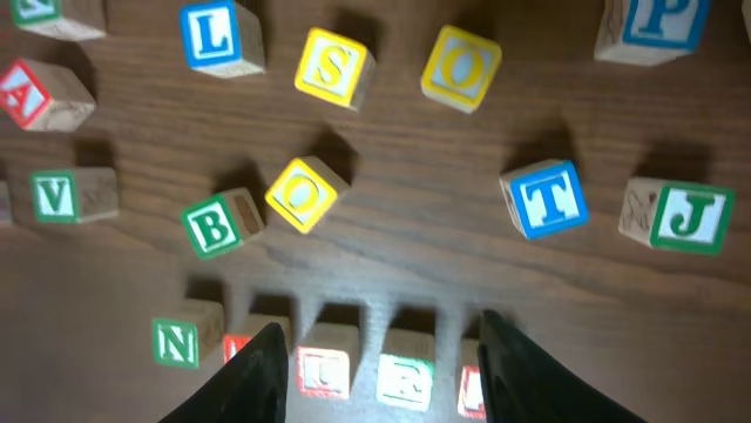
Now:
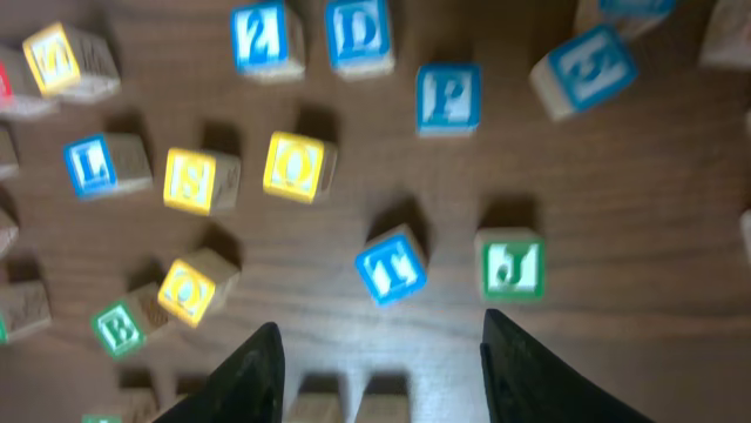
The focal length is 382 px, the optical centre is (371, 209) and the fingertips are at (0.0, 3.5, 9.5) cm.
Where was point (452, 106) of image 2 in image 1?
[667, 23]
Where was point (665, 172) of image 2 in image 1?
out of view
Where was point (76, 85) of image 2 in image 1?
out of view
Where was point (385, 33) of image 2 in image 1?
out of view
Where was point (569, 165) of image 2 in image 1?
out of view
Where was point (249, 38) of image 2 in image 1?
out of view
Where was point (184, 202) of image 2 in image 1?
[320, 92]
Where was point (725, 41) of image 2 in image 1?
out of view
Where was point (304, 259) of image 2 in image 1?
[428, 181]
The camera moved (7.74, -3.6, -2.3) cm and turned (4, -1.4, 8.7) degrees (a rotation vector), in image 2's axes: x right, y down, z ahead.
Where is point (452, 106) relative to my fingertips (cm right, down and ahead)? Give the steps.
In image 1: (667, 23)
Lens distortion: small
Corrected for the turn = (667, 23) rotated by (-4, 1.4, -8.7) degrees = (642, 10)
Parallax in x = 642 - 452 = 190 px
Pixels from centre = 642 - 371 = 271 px
Depth = (focal length * move right - pixels from centre * move ahead) / parallax = (382 * 7.74 - 271 * (-2.3)) / 190 = (2956.68 - (-623.3)) / 190 = 3579.98 / 190 = 18.8 cm
Right of the camera = (x - centre x) * depth / focal length = (452 - 371) * 18.8 / 382 = 4.0 cm
Down from the camera = (y - centre y) * depth / focal length = (106 - 209) * 18.8 / 382 = -5.1 cm
Offset = (right, down, depth) - fingertips = (4.0, -5.1, 18.8) - (0.0, 3.5, 9.5) = (4.0, -8.6, 9.3) cm
Would closing now pinch that exact spot? no
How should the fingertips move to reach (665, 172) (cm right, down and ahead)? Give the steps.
In image 1: out of view, so can't triangulate
Depth by eye ~ 20.0 cm
Right of the camera ~ 15.6 cm
Down from the camera ~ -2.0 cm
Offset = (right, down, depth) - fingertips = (15.6, -2.0, 20.0) - (0.0, 3.5, 9.5) = (15.6, -5.5, 10.5) cm
Would closing now pinch that exact spot? no
